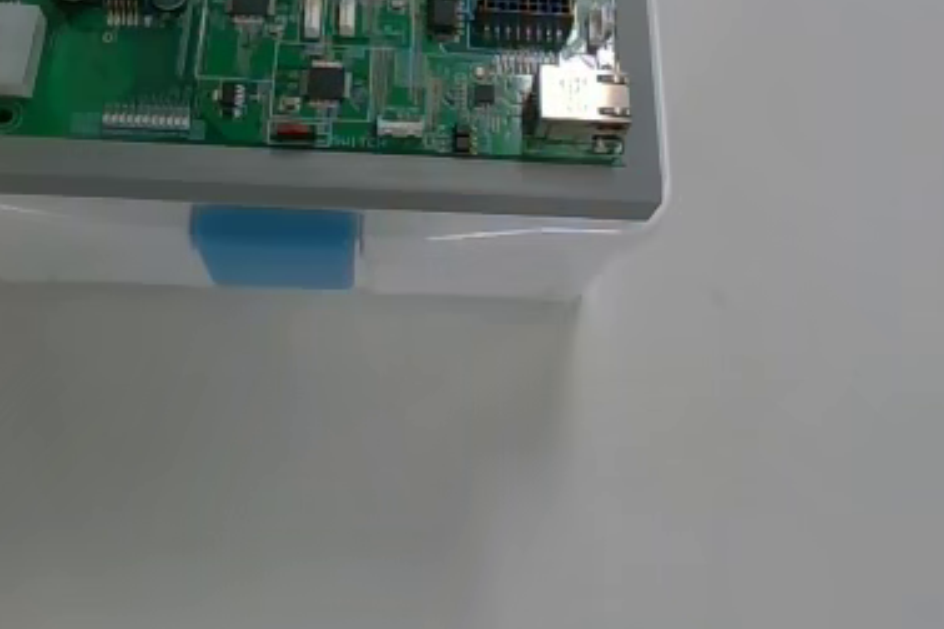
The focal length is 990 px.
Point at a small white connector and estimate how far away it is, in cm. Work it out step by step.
Position in the image: (11, 48)
Endpoints: (0, 95), (18, 4)
Size in pixels = sqrt((18 - 0)**2 + (95 - 4)**2) = 93 px
True size ~ 2.5 cm
Distance = focal length * true size / size in pixels = 990 * 2.5 / 93 = 26.6 cm
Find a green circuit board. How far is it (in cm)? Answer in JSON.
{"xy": [335, 26], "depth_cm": 27.2}
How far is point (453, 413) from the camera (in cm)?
37.7
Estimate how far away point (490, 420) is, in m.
0.377
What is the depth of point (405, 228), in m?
0.296
